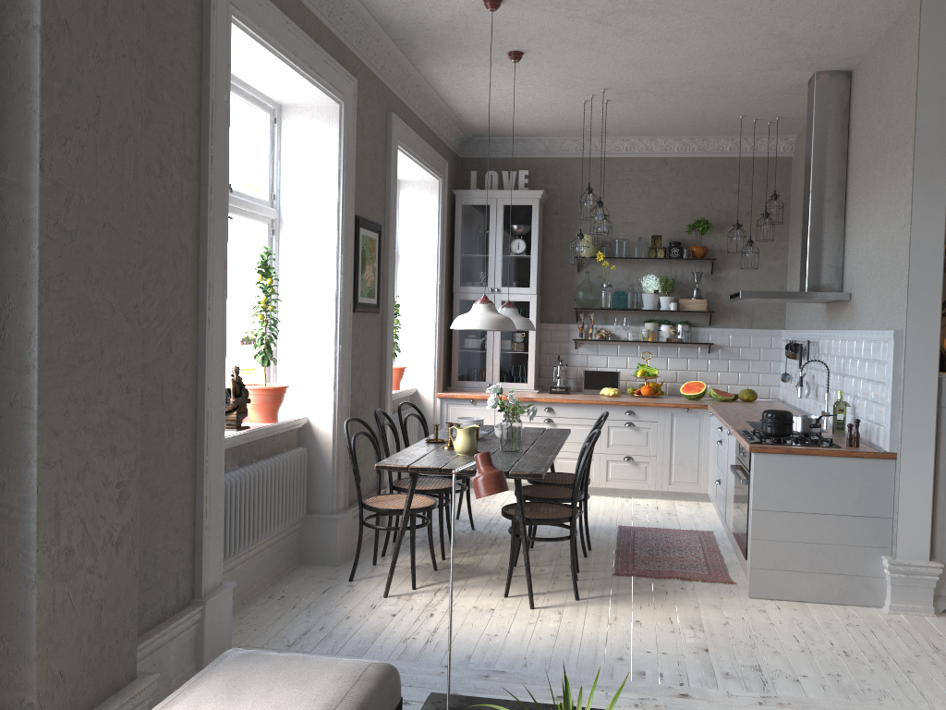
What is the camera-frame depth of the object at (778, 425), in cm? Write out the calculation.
Opposite edges: (761, 423), (792, 423)
Real span across the line of sight ≈ 18.3 cm
Span in pixels = 792 - 761 = 31 px
Focal length ≈ 820 px
Depth = focal length × real span / span in pixels = 820 × 18.3 / 31 = 484.1 cm
